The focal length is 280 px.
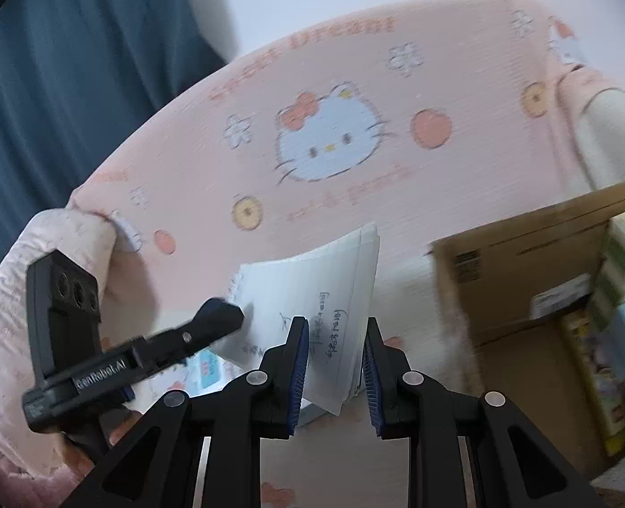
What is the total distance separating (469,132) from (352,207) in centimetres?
24.3

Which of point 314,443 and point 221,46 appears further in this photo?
point 221,46

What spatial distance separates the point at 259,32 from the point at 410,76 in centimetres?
34.3

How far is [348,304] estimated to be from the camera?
0.119 meters

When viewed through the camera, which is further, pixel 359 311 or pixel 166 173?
pixel 166 173

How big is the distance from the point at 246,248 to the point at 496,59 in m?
0.589

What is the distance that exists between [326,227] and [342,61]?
297 mm

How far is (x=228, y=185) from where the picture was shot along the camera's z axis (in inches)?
20.31

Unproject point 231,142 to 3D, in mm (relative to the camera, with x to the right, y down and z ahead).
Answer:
(-156, -210, 480)

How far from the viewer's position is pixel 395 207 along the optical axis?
0.452m

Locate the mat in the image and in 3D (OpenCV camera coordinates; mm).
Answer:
(330,61), at (24, -318, 378)

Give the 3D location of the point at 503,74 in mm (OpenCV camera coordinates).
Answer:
(308, -297, 301)

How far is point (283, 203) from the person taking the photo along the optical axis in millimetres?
507

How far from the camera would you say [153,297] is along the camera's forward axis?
684mm

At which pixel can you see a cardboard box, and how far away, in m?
[531,273], 0.193 m

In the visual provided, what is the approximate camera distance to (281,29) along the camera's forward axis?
1.438 ft

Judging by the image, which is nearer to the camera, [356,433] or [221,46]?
[356,433]

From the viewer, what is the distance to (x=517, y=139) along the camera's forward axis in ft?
1.113

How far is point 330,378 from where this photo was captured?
4.42 inches
